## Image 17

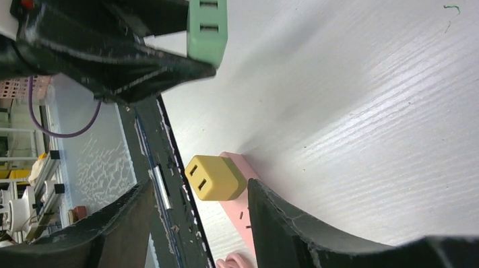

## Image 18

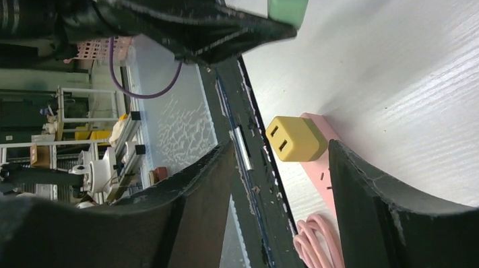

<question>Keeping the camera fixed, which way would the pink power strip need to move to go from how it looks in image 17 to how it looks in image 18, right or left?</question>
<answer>right</answer>
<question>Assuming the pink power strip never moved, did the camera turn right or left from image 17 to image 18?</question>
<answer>left</answer>
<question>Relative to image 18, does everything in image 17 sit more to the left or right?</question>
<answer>left</answer>
